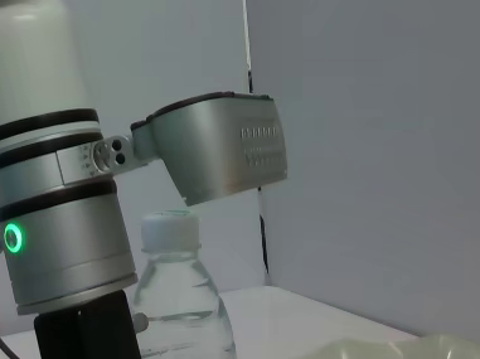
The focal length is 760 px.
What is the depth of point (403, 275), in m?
0.748
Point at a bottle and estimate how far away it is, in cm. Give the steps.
Position in the image: (187, 345)
Edge pixels: (140, 312), (222, 302)
Apparent size = sqrt((222 - 140)**2 + (312 - 302)**2) = 83 px
Physical size ~ 4.5 cm
Distance from the camera = focal length * physical size / apparent size = 760 * 4.5 / 83 = 41.2 cm
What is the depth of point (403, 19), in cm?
73.0
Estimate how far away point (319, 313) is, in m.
0.829
